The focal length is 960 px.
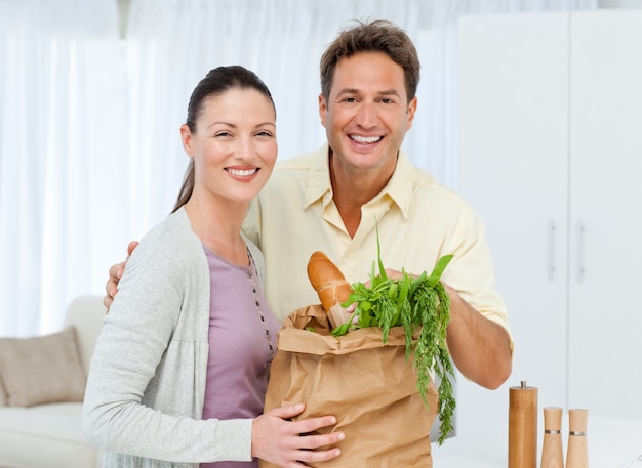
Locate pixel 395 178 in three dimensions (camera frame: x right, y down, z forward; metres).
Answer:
(0.17, -0.12, 2.16)

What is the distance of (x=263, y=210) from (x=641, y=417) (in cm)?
244

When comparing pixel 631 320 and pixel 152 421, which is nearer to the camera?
pixel 152 421

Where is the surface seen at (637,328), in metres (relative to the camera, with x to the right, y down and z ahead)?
(1.31, 0.39, 3.98)

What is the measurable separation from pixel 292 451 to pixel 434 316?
0.30 metres

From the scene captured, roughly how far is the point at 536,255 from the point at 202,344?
2670 mm

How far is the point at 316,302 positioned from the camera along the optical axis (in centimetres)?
213

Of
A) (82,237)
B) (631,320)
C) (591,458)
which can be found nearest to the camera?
(591,458)

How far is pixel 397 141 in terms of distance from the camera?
6.90 feet

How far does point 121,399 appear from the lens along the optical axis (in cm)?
153

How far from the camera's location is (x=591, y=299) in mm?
4016

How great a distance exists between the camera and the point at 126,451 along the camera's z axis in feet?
5.09

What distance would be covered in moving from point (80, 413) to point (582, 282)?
7.42ft

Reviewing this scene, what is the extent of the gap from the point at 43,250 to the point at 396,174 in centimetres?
373

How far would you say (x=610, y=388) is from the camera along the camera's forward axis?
401 centimetres

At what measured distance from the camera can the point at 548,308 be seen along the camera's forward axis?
405cm

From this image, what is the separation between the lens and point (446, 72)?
4.89 metres

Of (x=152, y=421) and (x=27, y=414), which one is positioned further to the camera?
(x=27, y=414)

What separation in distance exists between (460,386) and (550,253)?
27.1 inches

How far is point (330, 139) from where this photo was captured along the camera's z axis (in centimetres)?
214

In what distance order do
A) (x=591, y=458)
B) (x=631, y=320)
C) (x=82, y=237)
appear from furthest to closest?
1. (x=82, y=237)
2. (x=631, y=320)
3. (x=591, y=458)

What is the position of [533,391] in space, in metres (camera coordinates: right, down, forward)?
(0.39, 0.29, 1.75)

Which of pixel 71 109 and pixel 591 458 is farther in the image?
pixel 71 109
